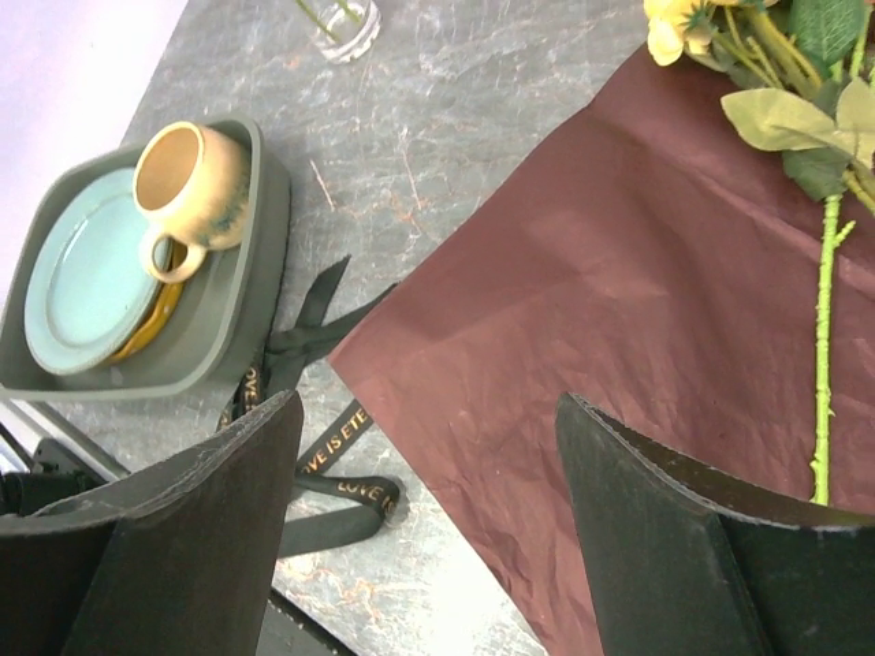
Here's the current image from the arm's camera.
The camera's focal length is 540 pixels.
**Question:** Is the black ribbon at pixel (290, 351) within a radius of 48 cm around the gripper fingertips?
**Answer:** yes

